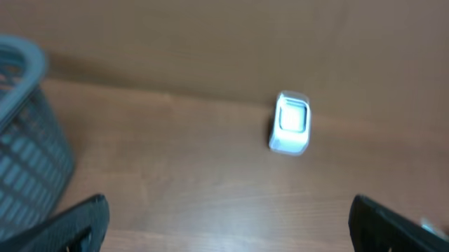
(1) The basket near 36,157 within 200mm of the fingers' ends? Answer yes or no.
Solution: no
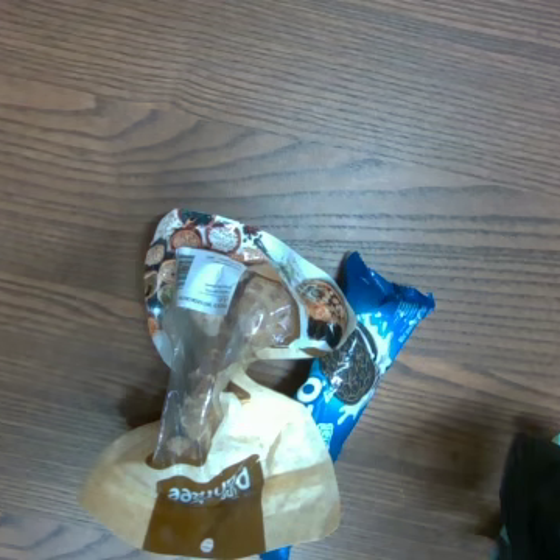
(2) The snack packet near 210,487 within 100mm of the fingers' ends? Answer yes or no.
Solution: no
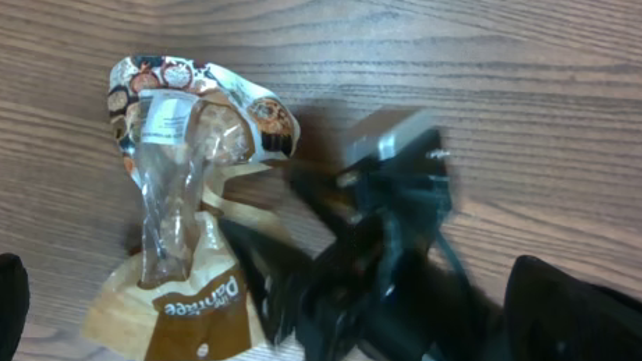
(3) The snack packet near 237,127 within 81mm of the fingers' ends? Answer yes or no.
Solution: no
